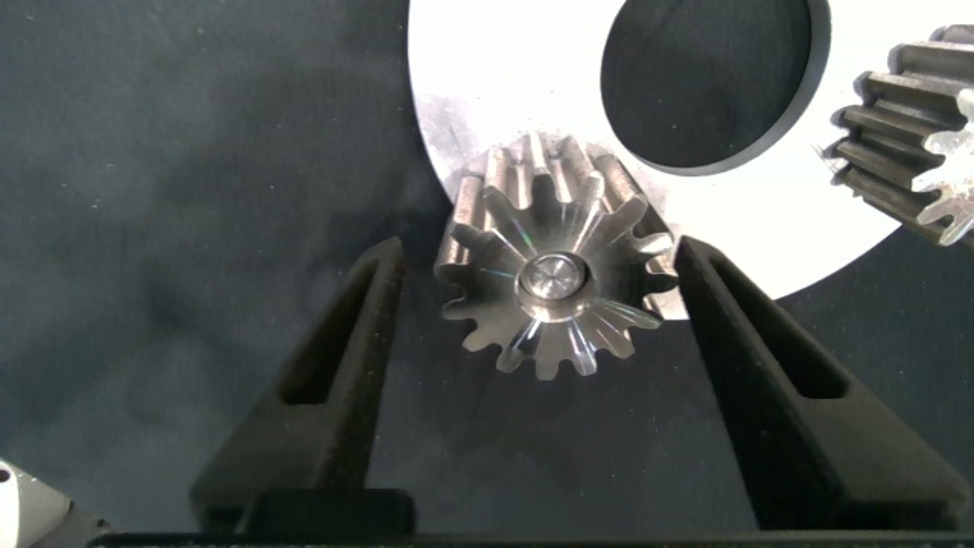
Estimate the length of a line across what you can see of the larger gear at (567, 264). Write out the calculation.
Real size ≈ 4.6 cm
Edge pixels: (449, 226), (654, 292)
Size in pixels = √((654 - 449)² + (292 - 226)²) = 215 px
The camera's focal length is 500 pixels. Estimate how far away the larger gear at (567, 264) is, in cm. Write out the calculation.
Distance = focal length · real size / size in pixels = 500 · 4.6 / 215 = 10.7 cm
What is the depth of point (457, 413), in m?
0.176
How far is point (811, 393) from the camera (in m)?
0.085
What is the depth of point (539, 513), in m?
0.200
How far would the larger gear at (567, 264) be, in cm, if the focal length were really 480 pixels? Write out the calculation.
Distance = focal length · real size / size in pixels = 480 · 4.6 / 215 = 10.3 cm
